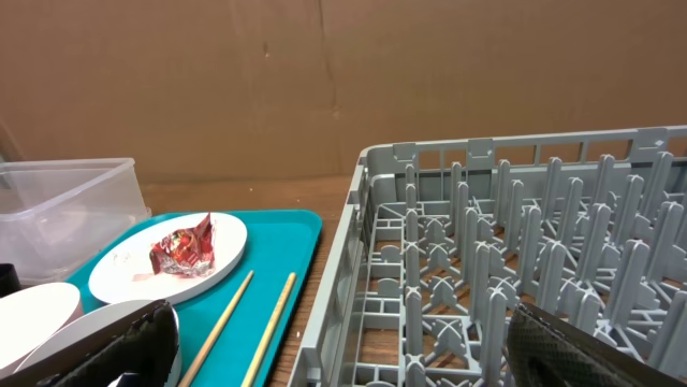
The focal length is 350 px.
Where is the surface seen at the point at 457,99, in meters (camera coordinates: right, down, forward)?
(0.186, -0.146, 0.549)

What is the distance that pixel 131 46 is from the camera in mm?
614

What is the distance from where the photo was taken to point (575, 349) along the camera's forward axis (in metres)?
0.07

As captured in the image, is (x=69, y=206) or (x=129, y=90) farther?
(x=129, y=90)

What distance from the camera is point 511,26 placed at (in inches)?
19.39

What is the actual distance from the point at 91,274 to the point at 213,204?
224 mm

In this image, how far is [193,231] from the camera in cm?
44.1

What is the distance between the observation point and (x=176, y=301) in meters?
0.37

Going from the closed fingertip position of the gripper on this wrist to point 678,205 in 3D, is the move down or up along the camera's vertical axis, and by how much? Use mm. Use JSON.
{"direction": "up", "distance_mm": 24}

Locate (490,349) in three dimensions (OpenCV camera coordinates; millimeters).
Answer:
(100, 105, 230)

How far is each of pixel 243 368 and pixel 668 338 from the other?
300 mm

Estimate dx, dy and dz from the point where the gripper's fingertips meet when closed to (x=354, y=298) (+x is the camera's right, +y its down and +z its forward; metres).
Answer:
(0.012, 0.051, 0.186)

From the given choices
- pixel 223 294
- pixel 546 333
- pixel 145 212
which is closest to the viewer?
pixel 546 333

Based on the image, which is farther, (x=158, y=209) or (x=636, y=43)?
(x=158, y=209)

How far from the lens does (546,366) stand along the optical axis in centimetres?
7.9

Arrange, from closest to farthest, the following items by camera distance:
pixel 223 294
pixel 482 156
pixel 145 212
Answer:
pixel 223 294 → pixel 482 156 → pixel 145 212

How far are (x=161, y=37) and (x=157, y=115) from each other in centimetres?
14.7

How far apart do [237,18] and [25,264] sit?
0.46m

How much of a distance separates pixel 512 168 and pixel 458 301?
20.6 cm

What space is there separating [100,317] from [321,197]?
0.34 meters

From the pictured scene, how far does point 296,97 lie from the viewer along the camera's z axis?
59.7cm

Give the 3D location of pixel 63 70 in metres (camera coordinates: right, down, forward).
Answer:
(-0.531, -0.234, 0.663)

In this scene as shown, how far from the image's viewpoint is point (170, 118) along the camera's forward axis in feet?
2.18

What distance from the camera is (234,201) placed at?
0.61m

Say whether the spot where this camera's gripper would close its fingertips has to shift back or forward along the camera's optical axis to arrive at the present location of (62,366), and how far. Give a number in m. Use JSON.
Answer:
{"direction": "back", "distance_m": 0.034}

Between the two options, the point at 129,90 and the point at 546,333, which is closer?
the point at 546,333

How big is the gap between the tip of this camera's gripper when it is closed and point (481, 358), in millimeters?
197
